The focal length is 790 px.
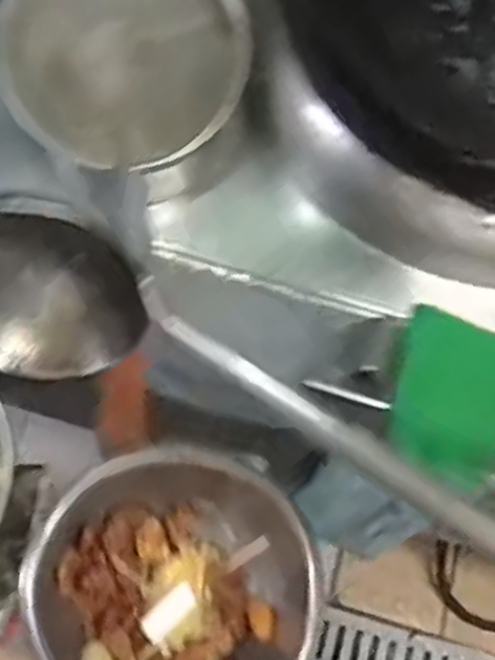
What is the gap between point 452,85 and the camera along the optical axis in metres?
0.773

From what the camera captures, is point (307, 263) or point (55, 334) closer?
point (55, 334)

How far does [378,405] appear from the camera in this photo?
2.158 feet

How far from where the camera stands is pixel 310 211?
0.833 metres

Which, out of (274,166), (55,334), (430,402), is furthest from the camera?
(274,166)

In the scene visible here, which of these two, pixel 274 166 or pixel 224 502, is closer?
pixel 224 502

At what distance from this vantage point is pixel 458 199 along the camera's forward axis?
0.734 metres

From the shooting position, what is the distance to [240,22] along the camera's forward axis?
2.543ft

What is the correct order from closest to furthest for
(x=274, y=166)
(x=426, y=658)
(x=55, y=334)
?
(x=55, y=334) → (x=274, y=166) → (x=426, y=658)

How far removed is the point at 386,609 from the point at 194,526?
3.056ft

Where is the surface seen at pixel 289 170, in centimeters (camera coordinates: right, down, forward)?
(4.2, -16.1, 82.6)

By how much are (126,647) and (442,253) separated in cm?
46.5

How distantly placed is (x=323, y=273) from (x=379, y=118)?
0.536 feet

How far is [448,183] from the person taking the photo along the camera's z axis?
759 mm

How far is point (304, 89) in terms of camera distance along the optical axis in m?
0.766

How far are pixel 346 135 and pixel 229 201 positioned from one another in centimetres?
14.9

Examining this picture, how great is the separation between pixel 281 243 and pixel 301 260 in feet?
0.090

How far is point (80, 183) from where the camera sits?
30.57 inches

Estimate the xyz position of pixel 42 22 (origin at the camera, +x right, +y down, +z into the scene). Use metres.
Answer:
(-0.193, -0.287, 0.756)

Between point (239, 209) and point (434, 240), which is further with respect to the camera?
point (239, 209)

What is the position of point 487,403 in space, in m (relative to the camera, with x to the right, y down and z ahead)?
(0.196, 0.062, 0.665)

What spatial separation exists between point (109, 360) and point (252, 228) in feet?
1.348

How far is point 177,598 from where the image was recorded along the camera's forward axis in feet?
1.502
